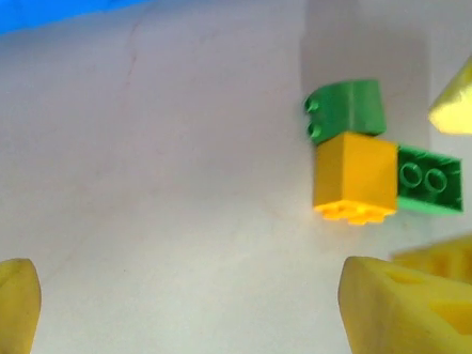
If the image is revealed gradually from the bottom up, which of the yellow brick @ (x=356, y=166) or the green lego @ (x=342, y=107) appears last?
the green lego
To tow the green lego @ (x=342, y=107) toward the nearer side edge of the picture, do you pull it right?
yes
